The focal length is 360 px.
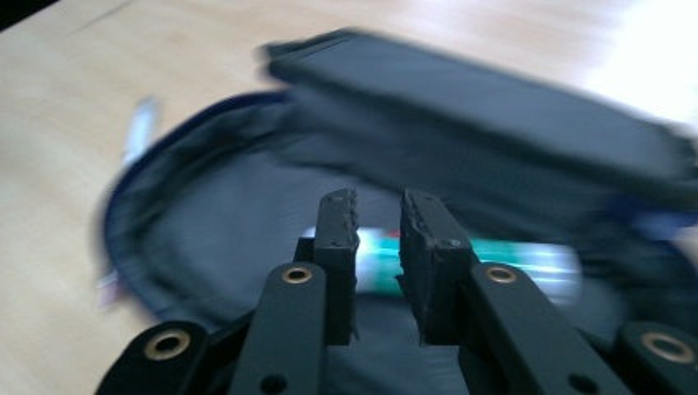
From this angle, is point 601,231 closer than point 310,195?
Yes

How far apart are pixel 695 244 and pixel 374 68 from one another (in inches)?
6.63

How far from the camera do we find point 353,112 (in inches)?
6.76

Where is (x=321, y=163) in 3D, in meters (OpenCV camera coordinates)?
(-0.014, -0.018, 0.190)

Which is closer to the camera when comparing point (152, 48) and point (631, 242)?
point (631, 242)

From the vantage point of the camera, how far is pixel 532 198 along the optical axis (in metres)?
0.14

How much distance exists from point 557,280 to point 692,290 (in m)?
0.04

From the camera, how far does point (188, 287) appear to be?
5.69 inches

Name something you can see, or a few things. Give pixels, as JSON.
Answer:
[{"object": "green-and-white marker", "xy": [484, 260]}]

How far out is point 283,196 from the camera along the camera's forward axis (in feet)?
0.60

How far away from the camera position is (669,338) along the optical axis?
0.06 meters

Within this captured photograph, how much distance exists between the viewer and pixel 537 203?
0.14 m

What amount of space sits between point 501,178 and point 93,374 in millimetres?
193

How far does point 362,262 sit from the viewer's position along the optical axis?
0.12m

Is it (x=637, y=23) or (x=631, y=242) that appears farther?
(x=637, y=23)

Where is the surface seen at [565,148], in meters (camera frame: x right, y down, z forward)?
(0.078, -0.018, 0.127)

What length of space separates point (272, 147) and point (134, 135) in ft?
0.31

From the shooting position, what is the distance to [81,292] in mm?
176
